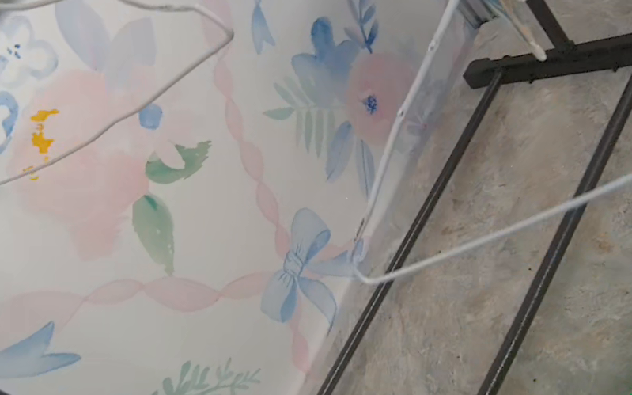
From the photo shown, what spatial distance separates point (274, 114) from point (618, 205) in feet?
1.284

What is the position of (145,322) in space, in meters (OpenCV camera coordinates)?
(-0.193, 0.130, 0.585)

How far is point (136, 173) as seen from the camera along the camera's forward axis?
588mm

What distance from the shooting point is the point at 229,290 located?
0.643m

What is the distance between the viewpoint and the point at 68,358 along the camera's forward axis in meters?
0.538

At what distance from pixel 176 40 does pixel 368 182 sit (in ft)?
1.054

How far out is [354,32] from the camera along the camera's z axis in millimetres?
770

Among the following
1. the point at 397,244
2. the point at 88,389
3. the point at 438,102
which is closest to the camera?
the point at 88,389

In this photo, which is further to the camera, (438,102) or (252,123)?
(438,102)

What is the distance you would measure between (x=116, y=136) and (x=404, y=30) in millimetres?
467

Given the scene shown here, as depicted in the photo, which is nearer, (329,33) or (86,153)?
(86,153)

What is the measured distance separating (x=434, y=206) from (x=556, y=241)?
19.2cm

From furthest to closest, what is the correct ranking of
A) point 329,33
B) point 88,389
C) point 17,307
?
point 329,33 → point 88,389 → point 17,307

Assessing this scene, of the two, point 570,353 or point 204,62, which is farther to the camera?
point 204,62

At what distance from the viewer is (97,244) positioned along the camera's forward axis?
56.0 centimetres

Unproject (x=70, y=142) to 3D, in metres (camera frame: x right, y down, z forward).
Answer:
(-0.266, -0.055, 0.550)

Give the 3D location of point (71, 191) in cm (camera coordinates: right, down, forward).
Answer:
(-26.3, -0.6, 54.8)

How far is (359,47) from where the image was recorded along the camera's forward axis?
2.537ft

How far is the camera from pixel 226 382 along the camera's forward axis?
24.97 inches

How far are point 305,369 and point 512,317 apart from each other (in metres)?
0.286

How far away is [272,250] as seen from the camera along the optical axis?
67.9 centimetres

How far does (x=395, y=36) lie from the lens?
0.812 m

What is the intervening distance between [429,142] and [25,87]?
0.525 m
